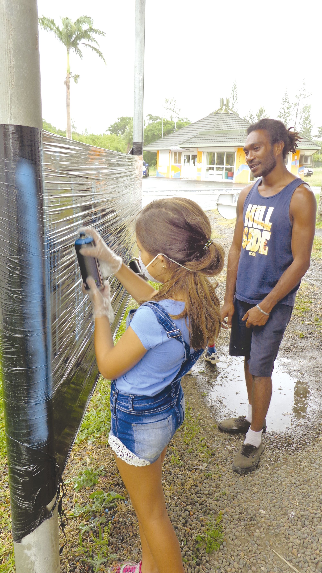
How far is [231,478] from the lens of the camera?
6.59 ft

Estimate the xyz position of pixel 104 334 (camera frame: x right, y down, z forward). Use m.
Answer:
(-0.17, 0.15, 1.15)

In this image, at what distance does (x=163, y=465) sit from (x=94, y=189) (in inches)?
58.9

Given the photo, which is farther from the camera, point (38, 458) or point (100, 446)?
point (100, 446)

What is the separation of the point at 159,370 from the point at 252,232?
1243 millimetres

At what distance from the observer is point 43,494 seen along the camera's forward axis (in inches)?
40.7

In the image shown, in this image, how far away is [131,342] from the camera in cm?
108

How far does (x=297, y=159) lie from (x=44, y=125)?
3041 centimetres

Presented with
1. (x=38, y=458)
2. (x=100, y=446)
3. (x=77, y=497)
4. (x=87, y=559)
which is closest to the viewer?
(x=38, y=458)

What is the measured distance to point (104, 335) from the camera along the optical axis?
115 cm

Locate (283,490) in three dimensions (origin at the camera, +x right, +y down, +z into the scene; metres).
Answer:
(0.63, 1.04, 1.94)

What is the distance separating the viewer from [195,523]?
173cm

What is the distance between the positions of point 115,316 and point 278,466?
128 cm

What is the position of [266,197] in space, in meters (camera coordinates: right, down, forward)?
(0.57, -0.48, 2.05)

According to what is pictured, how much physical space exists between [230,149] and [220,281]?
75.9 feet

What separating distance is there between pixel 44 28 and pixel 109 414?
239 centimetres

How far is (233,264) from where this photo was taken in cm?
243

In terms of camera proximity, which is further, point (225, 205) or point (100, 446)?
point (225, 205)

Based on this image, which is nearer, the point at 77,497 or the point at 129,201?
the point at 77,497

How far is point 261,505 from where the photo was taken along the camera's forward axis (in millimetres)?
1837

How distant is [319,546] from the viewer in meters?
1.64

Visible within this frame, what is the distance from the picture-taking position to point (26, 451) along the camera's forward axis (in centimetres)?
98

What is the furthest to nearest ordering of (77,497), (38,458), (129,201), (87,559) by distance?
(129,201), (77,497), (87,559), (38,458)
